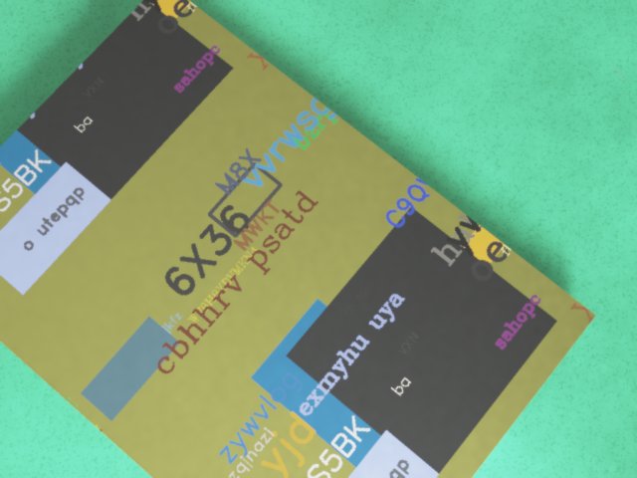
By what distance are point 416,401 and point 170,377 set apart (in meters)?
0.094

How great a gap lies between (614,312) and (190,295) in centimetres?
17.2

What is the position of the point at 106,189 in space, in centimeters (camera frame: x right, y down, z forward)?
(-8.5, -2.0, 36.8)

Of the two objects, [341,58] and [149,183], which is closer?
[149,183]

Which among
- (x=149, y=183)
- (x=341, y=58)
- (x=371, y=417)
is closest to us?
(x=371, y=417)

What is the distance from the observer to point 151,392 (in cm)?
34.8

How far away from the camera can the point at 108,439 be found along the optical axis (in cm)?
36.0

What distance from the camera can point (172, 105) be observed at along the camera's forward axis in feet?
1.238

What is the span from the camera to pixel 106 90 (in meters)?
0.379

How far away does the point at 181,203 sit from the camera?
367 millimetres

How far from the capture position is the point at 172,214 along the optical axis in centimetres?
36.5

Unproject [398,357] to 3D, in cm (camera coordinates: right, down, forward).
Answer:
(3.1, 4.5, 35.1)

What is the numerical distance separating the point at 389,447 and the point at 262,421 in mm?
49

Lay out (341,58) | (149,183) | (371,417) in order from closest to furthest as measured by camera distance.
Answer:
(371,417)
(149,183)
(341,58)

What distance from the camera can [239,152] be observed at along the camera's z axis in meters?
0.372

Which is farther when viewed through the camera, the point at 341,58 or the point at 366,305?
the point at 341,58

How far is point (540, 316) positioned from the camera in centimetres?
35.5

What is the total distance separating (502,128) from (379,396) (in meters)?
0.130

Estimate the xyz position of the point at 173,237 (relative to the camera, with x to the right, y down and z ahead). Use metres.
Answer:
(-0.058, -0.001, 0.363)

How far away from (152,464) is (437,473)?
0.106m

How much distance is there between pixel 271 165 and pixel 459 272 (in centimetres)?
8.7

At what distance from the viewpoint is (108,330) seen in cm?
35.4
